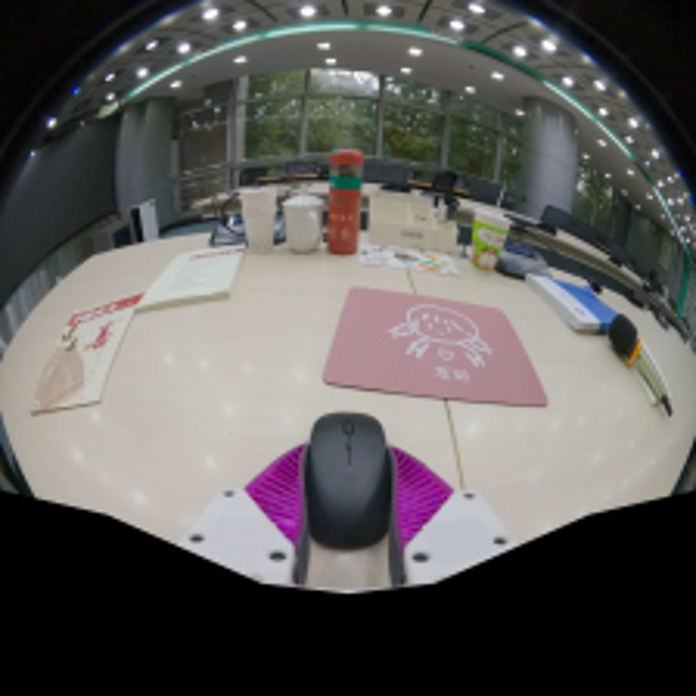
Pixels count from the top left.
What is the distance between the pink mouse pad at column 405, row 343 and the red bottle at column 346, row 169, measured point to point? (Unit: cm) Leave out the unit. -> 36.0
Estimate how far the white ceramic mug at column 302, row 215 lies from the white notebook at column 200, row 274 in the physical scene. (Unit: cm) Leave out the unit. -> 22.6
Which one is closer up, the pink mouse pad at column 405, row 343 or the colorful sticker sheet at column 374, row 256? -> pink mouse pad
